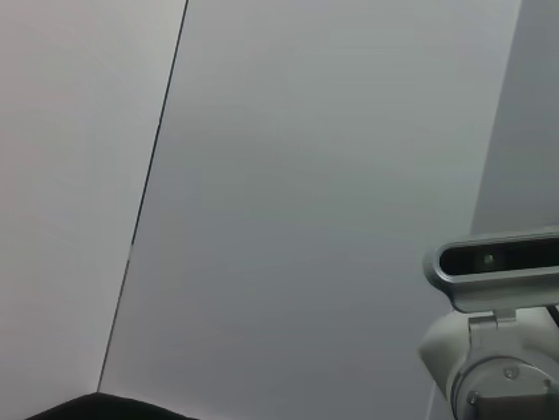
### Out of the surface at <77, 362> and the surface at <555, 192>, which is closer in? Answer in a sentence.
The surface at <77, 362> is in front.

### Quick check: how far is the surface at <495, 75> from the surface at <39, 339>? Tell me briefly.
Straight line: 57.1 cm.

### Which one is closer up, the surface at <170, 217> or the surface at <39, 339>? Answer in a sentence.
It's the surface at <39, 339>.

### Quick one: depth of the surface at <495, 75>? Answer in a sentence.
Its depth is about 92.4 cm.

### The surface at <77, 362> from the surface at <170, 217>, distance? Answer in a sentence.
They're about 18.8 cm apart.

